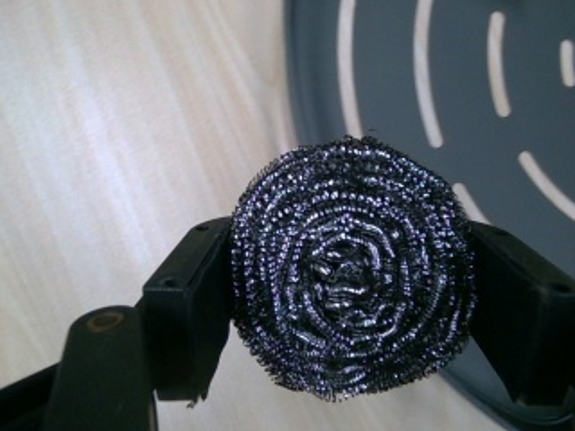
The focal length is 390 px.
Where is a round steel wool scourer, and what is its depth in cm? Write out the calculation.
Pixel: (353, 257)
Edges: (343, 139), (360, 392)
Apparent size = sqrt((360 - 343)**2 + (392 - 139)**2) = 254 px
Real size ~ 5.3 cm
Distance from the camera = focal length * real size / apparent size = 390 * 5.3 / 254 = 8.1 cm
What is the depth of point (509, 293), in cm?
7.5
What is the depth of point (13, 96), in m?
0.194
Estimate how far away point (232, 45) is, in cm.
20.0
